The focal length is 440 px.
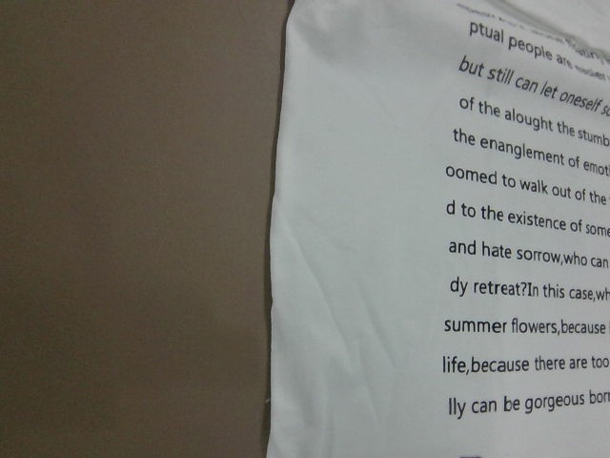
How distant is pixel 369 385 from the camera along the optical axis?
7.57 inches

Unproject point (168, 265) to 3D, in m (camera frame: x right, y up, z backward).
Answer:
(-0.053, -0.013, -0.171)

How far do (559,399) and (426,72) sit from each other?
0.187 m

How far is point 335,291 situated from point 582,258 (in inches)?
6.33

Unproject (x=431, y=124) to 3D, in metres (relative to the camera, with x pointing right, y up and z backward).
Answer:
(0.063, 0.054, -0.223)

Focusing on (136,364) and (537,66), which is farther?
(537,66)

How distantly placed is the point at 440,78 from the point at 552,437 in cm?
19.5

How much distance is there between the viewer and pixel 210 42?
0.189 meters

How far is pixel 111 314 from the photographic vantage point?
0.160 m

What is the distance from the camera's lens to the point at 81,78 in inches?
6.63

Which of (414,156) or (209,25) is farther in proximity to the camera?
(414,156)

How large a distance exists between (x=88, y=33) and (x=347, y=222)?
0.129m

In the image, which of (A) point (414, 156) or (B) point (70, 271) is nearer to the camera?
(B) point (70, 271)

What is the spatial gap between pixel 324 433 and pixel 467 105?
0.176 metres

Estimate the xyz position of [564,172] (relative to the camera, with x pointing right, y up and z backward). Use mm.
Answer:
(151, 35, -258)

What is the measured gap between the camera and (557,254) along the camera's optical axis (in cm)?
24.7

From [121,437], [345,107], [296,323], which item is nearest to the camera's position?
[121,437]

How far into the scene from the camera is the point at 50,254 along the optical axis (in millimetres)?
156

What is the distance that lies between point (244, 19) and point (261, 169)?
0.068 meters

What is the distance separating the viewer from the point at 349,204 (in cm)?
19.9

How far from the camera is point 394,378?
0.197m

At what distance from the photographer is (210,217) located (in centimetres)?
18.0

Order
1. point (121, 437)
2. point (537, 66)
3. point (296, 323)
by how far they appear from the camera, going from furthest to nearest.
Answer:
point (537, 66), point (296, 323), point (121, 437)
